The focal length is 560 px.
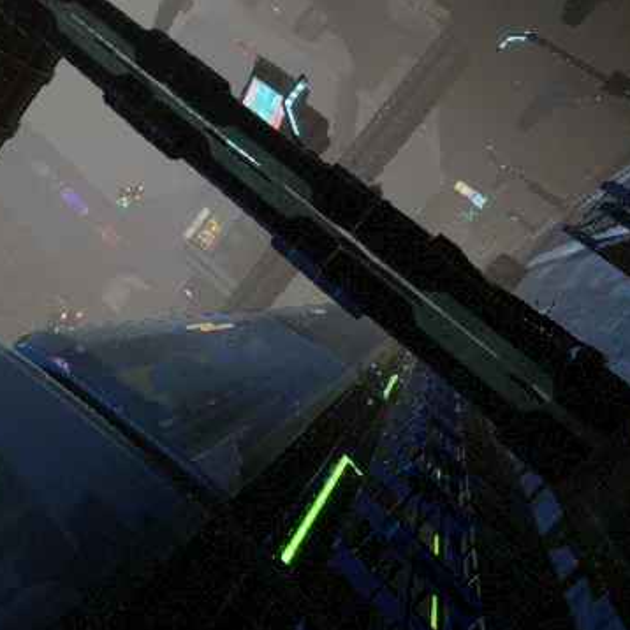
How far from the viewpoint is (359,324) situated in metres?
20.9

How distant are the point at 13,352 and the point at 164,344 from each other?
4.75 m

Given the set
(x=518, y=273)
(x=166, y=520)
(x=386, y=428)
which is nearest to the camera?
(x=166, y=520)

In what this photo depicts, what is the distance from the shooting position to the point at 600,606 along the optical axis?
13.4 ft

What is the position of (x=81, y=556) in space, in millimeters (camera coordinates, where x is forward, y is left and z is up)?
(4777, 1995, -2027)

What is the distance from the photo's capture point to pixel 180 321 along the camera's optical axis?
65.5m

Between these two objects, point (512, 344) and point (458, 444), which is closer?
point (512, 344)

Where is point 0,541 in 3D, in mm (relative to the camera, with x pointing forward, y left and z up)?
(4207, 2413, -1718)

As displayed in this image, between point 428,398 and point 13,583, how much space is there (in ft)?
17.5

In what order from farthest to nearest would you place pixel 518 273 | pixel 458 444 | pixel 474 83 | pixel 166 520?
pixel 474 83, pixel 518 273, pixel 458 444, pixel 166 520

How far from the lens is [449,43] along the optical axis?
34362 mm

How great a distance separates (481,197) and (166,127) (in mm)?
71851

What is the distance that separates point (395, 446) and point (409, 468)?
3706 millimetres

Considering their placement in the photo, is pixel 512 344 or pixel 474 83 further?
pixel 474 83

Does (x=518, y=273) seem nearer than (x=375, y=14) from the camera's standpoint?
Yes

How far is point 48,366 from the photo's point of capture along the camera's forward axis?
532 centimetres

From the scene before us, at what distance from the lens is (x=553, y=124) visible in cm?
3738

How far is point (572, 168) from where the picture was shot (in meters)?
43.5

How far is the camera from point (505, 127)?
4483 centimetres

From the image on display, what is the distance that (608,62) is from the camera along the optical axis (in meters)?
26.5

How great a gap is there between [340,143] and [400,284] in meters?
55.6

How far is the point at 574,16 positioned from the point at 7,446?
19.4m

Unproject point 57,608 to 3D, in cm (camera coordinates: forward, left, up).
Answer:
(328, 151, -168)
